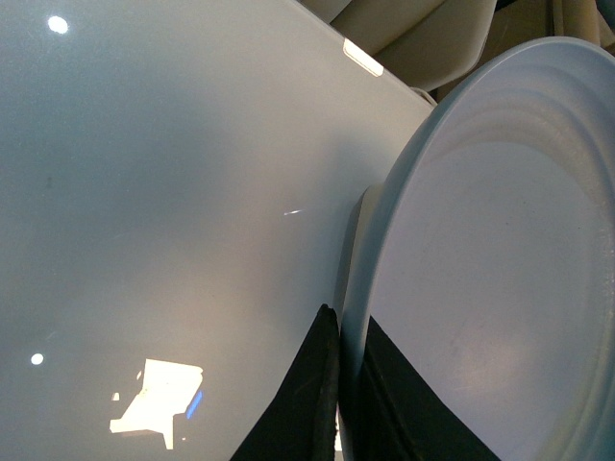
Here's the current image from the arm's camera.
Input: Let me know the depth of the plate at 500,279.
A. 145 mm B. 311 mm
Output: A
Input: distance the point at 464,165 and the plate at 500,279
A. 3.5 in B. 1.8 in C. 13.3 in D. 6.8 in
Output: B
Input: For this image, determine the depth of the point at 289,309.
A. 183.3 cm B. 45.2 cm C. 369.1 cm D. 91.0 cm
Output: B
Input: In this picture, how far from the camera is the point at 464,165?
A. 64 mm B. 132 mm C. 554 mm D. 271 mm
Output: B
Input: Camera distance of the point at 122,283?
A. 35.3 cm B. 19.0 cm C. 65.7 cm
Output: A
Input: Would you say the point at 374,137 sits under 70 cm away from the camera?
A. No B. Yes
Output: B
